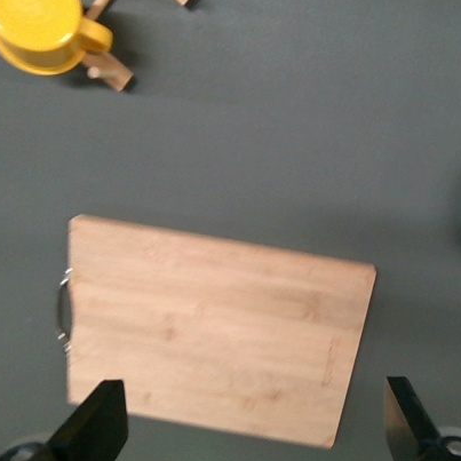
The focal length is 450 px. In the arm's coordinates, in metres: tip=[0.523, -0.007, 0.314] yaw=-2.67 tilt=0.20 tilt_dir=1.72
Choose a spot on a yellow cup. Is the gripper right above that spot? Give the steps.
Yellow cup: at (38, 29)
Where the gripper would land: (293, 216)
Error right in the picture ≈ -0.186 m
Error up in the picture ≈ 0.170 m
Picture right, in the arm's axes = (cos(yaw), sin(yaw)) = (cos(-2.67), sin(-2.67)) = (-0.891, -0.454)
Picture up, in the arm's axes = (-sin(yaw), cos(yaw)) = (0.454, -0.891)
Move = error right × picture right + error up × picture up = -0.186 × (-0.891, -0.454) + 0.170 × (0.454, -0.891) = (0.243, -0.067) m
New position = tip + move = (0.523, -0.007) + (0.243, -0.067) = (0.766, -0.074) m
Distance to move = √(0.243² + (-0.067)²) = 0.252 m
Lined up (within 0.02 m)? 0.252 ≥ 0.02, so no
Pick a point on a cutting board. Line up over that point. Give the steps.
Cutting board: at (231, 336)
Where the gripper would land: (293, 216)
Error right in the picture ≈ -0.072 m
Error up in the picture ≈ -0.136 m
Picture right, in the arm's axes = (cos(yaw), sin(yaw)) = (cos(-2.67), sin(-2.67)) = (-0.891, -0.454)
Picture up, in the arm's axes = (-sin(yaw), cos(yaw)) = (0.454, -0.891)
Move = error right × picture right + error up × picture up = -0.072 × (-0.891, -0.454) + (-0.136) × (0.454, -0.891) = (0.002, 0.154) m
New position = tip + move = (0.523, -0.007) + (0.002, 0.154) = (0.525, 0.147) m
Distance to move = √(0.002² + 0.154²) = 0.154 m
Lined up before the move (within 0.02 m)? 0.154 ≥ 0.02, so no
